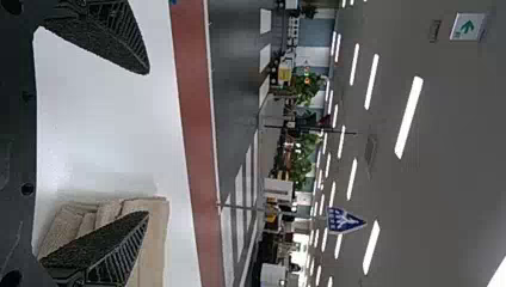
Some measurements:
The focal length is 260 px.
Approaching the blue-and-white triangular sign @ (344, 220) to sweep it apart from the green-and-white arrow sign @ (467, 26): come at it from the left or right, in camera terms? -> right
Reading this photo left to right like a line of text, which comes first, the green-and-white arrow sign @ (467, 26) or the blue-and-white triangular sign @ (344, 220)? -> the blue-and-white triangular sign
